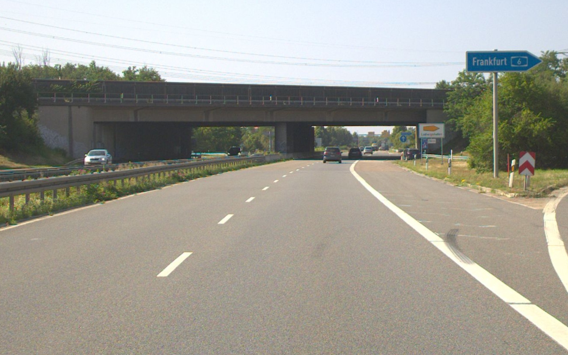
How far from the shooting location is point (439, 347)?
1119 cm

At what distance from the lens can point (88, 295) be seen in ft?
48.6

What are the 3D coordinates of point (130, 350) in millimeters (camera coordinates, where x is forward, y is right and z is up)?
(10973, -1132, -1270)

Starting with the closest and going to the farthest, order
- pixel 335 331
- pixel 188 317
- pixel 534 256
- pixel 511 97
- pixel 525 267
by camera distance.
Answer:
pixel 335 331 < pixel 188 317 < pixel 525 267 < pixel 534 256 < pixel 511 97

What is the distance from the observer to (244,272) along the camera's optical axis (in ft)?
57.8

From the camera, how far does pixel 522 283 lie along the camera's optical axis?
16475 mm

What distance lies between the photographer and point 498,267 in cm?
1848

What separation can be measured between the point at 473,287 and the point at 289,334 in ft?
14.3

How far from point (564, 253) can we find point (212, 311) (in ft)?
28.7

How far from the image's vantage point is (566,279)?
1701 centimetres

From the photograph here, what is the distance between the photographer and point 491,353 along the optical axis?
10824 millimetres

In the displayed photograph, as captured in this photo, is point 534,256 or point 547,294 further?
point 534,256

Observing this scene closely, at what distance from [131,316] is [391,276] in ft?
16.4

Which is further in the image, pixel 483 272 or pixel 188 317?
pixel 483 272

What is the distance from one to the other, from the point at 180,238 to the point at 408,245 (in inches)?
146

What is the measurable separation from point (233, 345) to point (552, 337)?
8.34ft

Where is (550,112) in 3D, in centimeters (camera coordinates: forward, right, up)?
(7413, 1343, 325)

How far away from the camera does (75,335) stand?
11.9 metres

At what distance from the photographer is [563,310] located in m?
13.7

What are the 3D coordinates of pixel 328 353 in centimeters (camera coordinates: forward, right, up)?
(1086, 32, -128)

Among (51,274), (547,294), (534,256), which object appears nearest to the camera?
(547,294)

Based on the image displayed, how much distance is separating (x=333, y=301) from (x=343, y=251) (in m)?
6.56

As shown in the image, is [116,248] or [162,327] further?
[116,248]
